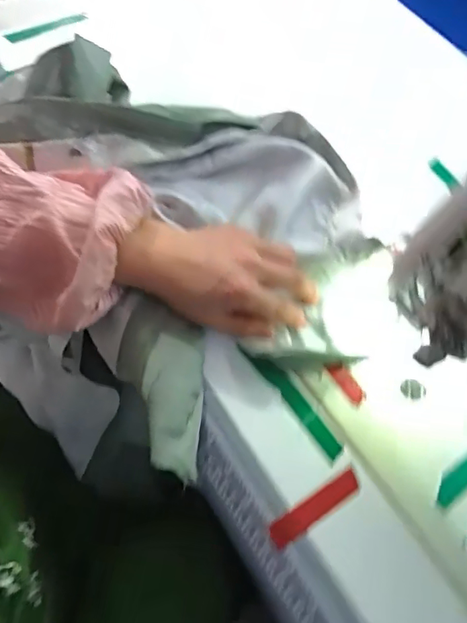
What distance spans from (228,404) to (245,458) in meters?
0.041

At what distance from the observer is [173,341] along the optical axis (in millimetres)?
395

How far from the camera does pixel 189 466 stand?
35.2cm

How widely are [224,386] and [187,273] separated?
0.307ft

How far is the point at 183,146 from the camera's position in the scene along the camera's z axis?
436mm

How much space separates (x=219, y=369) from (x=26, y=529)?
0.213 m

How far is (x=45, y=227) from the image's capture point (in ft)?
1.190

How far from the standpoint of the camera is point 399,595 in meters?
0.357

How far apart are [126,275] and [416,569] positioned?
29.6 centimetres

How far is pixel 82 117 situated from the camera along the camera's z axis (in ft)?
1.377

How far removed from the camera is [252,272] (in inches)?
14.99

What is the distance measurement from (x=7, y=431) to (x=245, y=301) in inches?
12.12

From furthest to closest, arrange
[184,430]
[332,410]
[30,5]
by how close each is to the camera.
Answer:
1. [30,5]
2. [332,410]
3. [184,430]

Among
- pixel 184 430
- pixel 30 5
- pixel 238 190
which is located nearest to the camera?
pixel 184 430

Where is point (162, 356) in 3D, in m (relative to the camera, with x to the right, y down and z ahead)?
(-0.057, 0.032, 0.386)

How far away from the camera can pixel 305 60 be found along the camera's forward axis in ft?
2.242

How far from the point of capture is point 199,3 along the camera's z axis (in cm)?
65.6

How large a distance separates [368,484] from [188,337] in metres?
0.173

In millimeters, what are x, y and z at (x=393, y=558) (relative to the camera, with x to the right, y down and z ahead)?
(109, 168, 366)

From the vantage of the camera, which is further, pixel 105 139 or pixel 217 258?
pixel 105 139

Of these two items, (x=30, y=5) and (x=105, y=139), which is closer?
(x=105, y=139)

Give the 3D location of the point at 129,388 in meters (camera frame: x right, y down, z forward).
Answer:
(-0.100, 0.069, 0.468)
